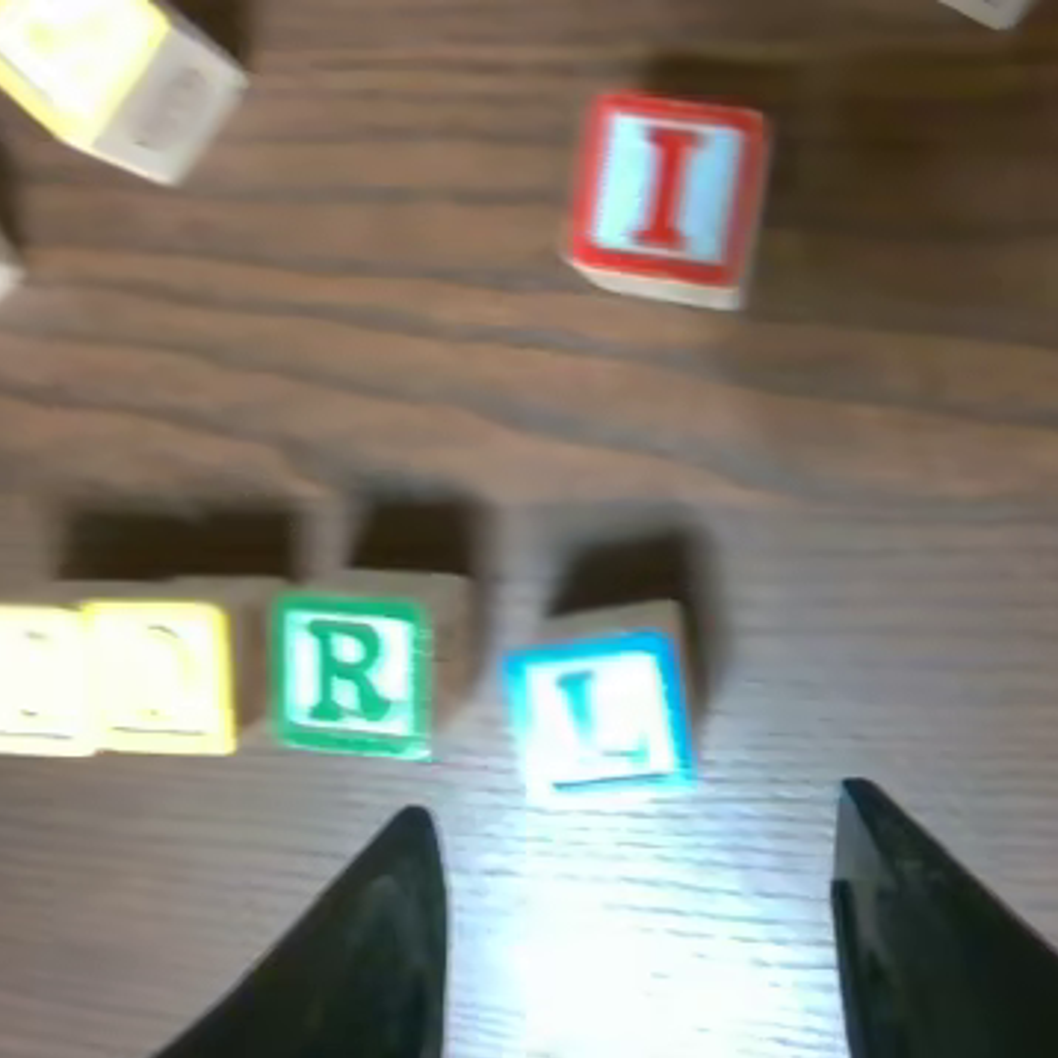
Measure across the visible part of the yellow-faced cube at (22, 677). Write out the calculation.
True size ≈ 3.0 cm
Opposite edges: (22, 607), (22, 752)
Size in pixels = 752 - 607 = 145 px
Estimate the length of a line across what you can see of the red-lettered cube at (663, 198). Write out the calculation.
True size ≈ 3.1 cm
Opposite edges: (577, 186), (759, 213)
Size in pixels = √((759 - 577)² + (213 - 186)²) = 184 px
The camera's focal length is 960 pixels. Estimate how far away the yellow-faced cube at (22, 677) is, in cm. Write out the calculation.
Depth = focal length × true size / size in pixels = 960 × 3.0 / 145 = 19.9 cm
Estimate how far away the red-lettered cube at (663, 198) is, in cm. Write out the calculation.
Depth = focal length × true size / size in pixels = 960 × 3.1 / 184 = 16.2 cm
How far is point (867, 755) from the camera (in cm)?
19.6
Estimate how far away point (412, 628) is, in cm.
17.6
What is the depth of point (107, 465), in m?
0.21
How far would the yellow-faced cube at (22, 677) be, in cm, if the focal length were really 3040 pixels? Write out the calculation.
Depth = focal length × true size / size in pixels = 3040 × 3.0 / 145 = 62.9 cm
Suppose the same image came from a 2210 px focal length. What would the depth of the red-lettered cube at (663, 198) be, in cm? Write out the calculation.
Depth = focal length × true size / size in pixels = 2210 × 3.1 / 184 = 37.2 cm
